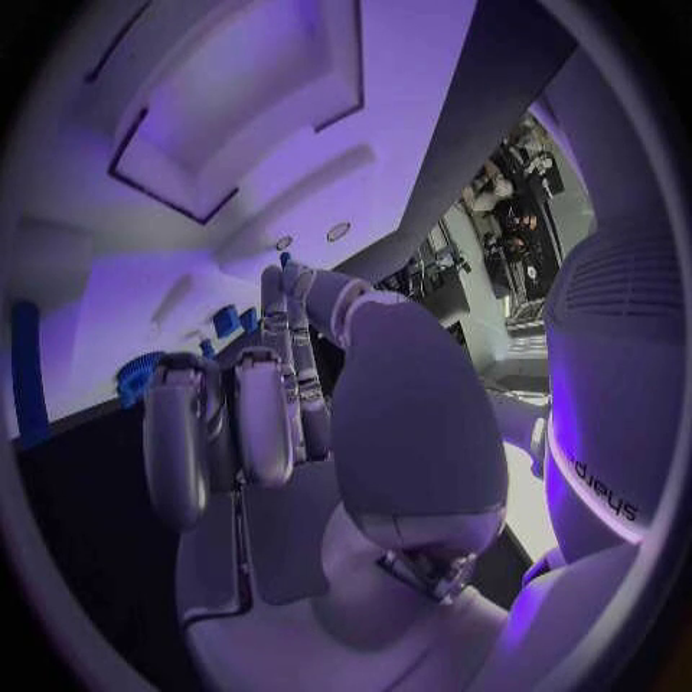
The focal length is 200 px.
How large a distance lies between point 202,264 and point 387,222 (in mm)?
187

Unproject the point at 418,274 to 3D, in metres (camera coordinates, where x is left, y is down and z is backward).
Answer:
(-0.596, -0.442, -1.396)

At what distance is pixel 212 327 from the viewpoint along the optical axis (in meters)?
0.173

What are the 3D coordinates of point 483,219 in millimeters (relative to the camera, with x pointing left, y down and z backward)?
(-1971, -1405, -2052)

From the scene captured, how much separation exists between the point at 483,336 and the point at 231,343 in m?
3.266

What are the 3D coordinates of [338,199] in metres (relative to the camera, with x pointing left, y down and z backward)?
(0.002, -0.078, -0.116)

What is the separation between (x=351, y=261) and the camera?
27.6 centimetres

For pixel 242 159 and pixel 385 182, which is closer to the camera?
pixel 242 159

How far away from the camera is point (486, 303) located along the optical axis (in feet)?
8.025

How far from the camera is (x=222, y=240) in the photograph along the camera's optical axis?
0.090 m

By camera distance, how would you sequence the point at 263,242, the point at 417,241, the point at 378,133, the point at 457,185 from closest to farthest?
the point at 378,133
the point at 263,242
the point at 457,185
the point at 417,241

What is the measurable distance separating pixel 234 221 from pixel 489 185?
263.6 centimetres

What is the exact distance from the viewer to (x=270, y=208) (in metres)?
0.090

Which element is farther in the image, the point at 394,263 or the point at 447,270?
the point at 447,270

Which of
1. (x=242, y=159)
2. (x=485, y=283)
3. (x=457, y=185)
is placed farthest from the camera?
(x=485, y=283)

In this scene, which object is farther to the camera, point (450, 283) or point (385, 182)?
point (450, 283)

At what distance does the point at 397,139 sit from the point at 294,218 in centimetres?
7.4

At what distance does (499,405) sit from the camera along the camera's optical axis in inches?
14.52

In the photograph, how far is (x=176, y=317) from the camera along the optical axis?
0.391ft

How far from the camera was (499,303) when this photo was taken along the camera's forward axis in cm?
241.6

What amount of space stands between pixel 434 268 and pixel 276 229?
1629 millimetres

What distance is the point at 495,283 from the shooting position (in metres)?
2.303

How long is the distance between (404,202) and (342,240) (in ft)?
0.242
